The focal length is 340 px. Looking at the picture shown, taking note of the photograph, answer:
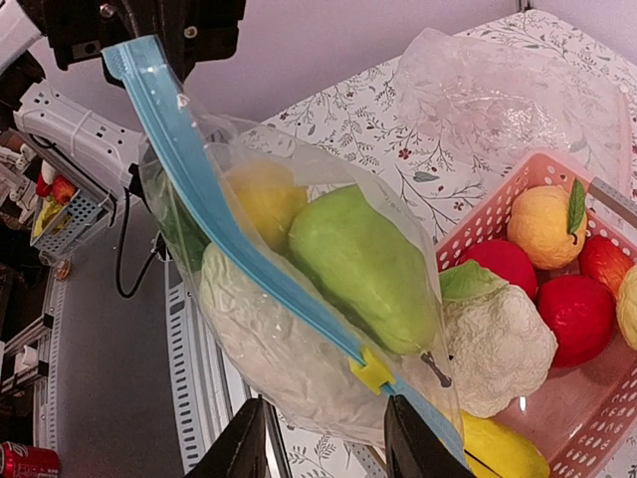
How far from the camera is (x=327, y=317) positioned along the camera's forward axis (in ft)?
0.330

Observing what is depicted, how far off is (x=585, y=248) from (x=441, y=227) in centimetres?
15.8

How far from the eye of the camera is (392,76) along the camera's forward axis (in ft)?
1.717

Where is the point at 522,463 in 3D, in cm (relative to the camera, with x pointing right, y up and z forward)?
(14.1, -15.7, 17.0)

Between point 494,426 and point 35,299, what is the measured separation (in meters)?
3.211

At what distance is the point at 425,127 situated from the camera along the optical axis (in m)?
0.433

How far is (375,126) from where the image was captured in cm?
47.3

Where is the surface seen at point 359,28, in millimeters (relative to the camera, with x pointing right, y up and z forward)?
(73, 385, 542)

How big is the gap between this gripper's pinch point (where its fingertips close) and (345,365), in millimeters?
31

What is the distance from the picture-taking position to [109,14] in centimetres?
10.0

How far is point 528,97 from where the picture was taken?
1.296 ft

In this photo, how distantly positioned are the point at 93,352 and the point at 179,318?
218 mm

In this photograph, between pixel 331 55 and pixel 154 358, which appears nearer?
pixel 154 358

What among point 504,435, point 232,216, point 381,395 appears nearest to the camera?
point 232,216

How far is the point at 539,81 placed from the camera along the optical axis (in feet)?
1.316

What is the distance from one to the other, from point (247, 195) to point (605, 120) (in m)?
0.477

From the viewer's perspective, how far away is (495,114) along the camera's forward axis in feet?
1.305

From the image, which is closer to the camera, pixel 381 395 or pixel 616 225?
pixel 381 395

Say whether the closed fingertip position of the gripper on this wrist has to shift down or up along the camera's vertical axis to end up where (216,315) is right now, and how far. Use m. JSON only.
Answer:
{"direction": "up", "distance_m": 0.021}

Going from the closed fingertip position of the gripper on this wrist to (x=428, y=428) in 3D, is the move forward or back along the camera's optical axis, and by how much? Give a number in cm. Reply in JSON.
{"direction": "back", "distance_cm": 2.3}

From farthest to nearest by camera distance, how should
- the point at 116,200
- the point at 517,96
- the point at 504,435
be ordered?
the point at 116,200
the point at 517,96
the point at 504,435

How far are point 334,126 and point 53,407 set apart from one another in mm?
725

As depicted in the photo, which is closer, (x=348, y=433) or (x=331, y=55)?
(x=348, y=433)

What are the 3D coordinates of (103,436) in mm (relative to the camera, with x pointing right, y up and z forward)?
(-327, -300, 377)

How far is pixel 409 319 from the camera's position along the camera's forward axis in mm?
129

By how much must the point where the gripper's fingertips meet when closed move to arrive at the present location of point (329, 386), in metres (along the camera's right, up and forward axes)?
(0.002, -0.005, 0.029)

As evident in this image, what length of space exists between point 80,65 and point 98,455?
65.1 cm
